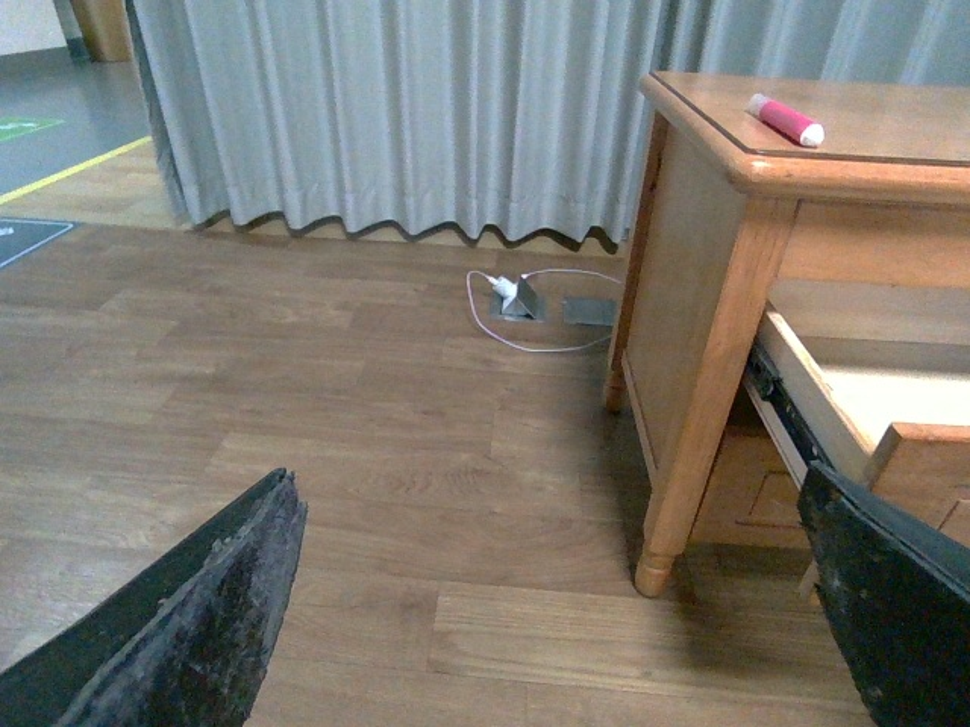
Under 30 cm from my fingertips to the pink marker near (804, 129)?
No.
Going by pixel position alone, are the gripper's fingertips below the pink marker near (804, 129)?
Yes.
